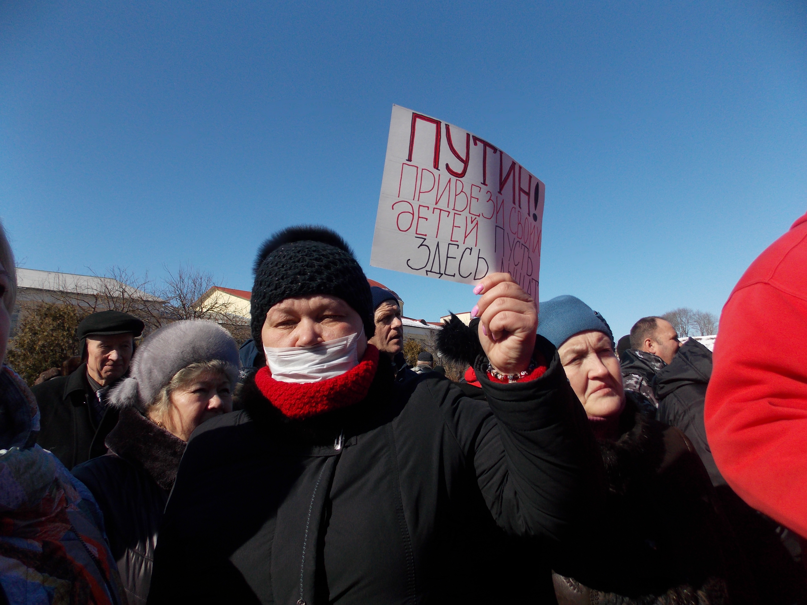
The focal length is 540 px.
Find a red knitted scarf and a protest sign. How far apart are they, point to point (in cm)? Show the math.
Red knitted scarf: at (320, 391), depth ≈ 91.1 cm
Protest sign: at (455, 206), depth ≈ 98.0 cm
Gap across the image ≈ 40.3 cm
Depth gap = 98.0 - 91.1 = 6.9 cm
Straight-line distance = √(gap across the image² + depth gap²) = √(40.3² + 6.9²) = 40.9 cm
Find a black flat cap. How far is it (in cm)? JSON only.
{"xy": [109, 324], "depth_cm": 209.7}
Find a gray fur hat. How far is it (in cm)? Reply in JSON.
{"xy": [173, 360], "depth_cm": 129.9}
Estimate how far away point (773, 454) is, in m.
0.641
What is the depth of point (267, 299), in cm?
100.3
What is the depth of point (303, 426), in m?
0.902
